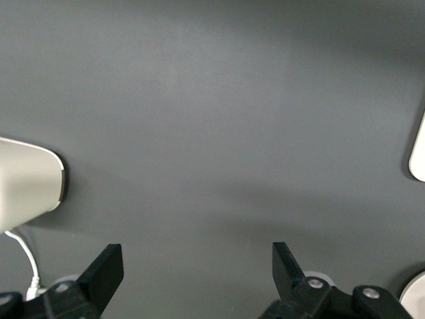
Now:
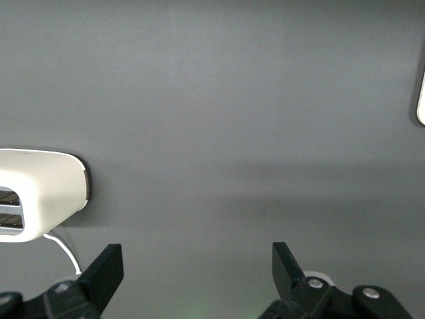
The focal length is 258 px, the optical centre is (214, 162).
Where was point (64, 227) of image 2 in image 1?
[29, 227]
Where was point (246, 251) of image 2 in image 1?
[218, 280]
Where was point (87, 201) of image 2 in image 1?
[59, 202]
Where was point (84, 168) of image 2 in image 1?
[62, 167]
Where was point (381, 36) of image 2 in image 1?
[382, 83]
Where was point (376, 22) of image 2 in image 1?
[379, 70]
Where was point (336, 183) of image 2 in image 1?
[320, 222]
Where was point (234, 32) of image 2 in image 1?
[239, 56]
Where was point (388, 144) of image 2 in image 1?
[378, 191]
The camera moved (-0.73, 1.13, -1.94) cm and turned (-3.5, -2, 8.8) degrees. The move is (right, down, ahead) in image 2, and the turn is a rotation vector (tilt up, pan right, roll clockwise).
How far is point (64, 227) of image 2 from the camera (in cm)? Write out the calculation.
Match in image 1: (29, 227)
Lens distortion: small
Corrected for the turn = (29, 227) rotated by (3.5, 2, -8.8) degrees = (55, 235)
Disparity in x = 55 - 64 = -9 px, too small to triangulate
Depth by eye ≈ 60.9 cm
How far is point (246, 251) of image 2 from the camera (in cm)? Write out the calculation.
Match in image 1: (218, 280)
Lens distortion: small
Corrected for the turn = (218, 280) rotated by (3.5, 2, -8.8) degrees = (243, 259)
Disparity in y = 259 - 251 = 8 px, too small to triangulate
Depth by eye ≈ 59.2 cm
